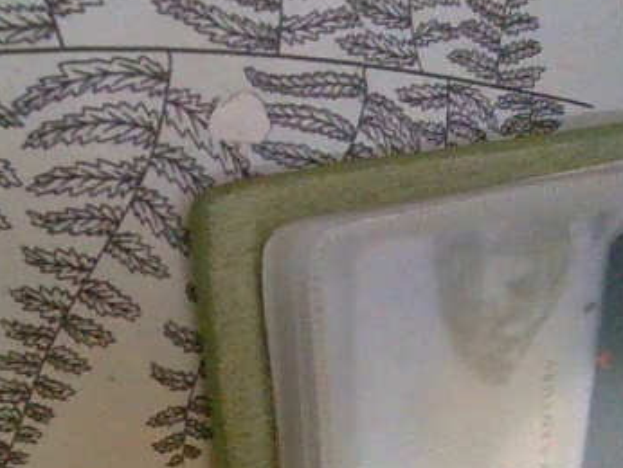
How far is the card holder @ (x=224, y=306) from where the picture was taken? 8.0 cm.
How far is the surface at (x=510, y=143) from where the picture was taken? 10.0 cm.
How far is the surface at (x=108, y=116) from where the picture was taken? 7.3 cm.
How far is the surface at (x=512, y=301) from where the picture was taken? 9.6 cm.
How far is the surface at (x=180, y=105) from where the picture was taken? 7.7 cm.
How far is the surface at (x=577, y=62) from where the picture was taken? 10.7 cm.
How far away from the viewer does the surface at (x=24, y=454) sit? 7.4 cm.
